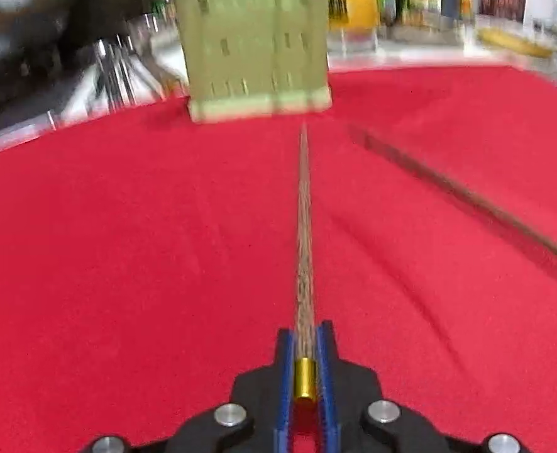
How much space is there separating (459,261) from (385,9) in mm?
456

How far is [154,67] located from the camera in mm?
547

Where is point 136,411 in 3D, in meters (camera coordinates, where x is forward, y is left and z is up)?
(0.141, 0.060, -0.076)

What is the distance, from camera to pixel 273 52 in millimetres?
325

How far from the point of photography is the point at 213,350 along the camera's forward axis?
0.536 feet

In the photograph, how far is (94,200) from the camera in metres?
0.26

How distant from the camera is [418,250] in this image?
0.20 metres

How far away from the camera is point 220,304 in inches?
7.23

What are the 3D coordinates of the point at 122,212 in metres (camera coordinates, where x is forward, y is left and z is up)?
(0.248, 0.106, 0.010)

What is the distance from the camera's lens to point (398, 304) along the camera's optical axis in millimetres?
175

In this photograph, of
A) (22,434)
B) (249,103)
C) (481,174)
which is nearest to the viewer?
(22,434)

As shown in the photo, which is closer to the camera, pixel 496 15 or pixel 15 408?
pixel 15 408

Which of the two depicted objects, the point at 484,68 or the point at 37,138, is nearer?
the point at 37,138

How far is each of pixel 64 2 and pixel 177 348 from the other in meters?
0.58

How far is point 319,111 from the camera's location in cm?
35.1

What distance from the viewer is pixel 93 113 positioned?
0.41m

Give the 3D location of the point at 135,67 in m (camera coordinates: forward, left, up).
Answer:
(0.558, 0.232, 0.256)

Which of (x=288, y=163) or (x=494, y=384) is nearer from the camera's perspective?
(x=494, y=384)

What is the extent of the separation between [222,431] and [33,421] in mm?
126

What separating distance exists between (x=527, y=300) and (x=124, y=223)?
0.24m

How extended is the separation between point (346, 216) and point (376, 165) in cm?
6.5

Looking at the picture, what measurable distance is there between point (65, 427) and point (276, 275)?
0.416 feet

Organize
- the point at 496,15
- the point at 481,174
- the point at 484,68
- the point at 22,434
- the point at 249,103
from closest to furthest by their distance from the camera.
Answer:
the point at 22,434 < the point at 481,174 < the point at 249,103 < the point at 484,68 < the point at 496,15
